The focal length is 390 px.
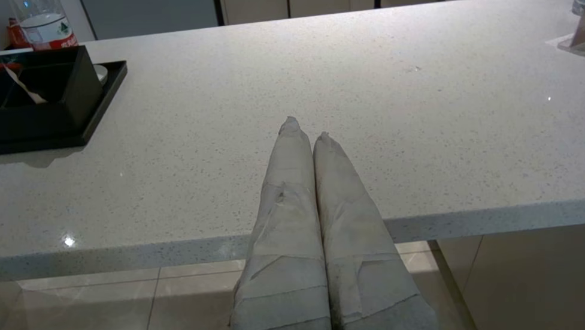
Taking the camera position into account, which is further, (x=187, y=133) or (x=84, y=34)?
(x=84, y=34)

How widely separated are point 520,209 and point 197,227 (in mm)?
326

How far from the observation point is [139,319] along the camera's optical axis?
123.9 cm

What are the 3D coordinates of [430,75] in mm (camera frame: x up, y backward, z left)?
(134, -599, -209)

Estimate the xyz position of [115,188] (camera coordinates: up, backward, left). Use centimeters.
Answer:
(-2.7, -44.5, 20.6)

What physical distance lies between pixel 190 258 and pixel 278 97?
0.928ft

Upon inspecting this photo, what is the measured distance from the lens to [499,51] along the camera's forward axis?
2.115 ft

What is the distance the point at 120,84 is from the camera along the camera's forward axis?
646 mm

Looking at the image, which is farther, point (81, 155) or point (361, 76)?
point (361, 76)

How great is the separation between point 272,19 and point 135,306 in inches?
58.69

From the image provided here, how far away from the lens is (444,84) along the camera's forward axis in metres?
0.577

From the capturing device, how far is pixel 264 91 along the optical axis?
1.949ft

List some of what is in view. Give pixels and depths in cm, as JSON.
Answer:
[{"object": "whitish sachet", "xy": [22, 84], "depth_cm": 49.6}]

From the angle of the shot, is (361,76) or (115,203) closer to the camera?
(115,203)

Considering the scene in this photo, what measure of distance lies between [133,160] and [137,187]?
5.5 centimetres

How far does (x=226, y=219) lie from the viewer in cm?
39.4

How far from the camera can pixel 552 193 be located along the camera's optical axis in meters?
0.401

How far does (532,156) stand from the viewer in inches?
17.44
